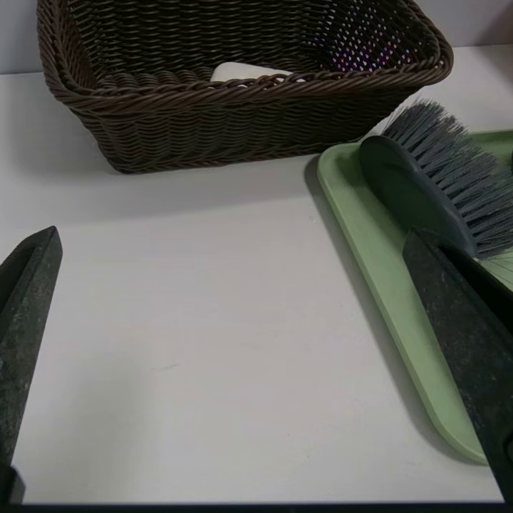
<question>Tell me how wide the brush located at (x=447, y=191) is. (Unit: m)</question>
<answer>Just about 0.082m.</answer>
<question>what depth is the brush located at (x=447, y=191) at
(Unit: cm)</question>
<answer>Estimated at 32.1cm.</answer>
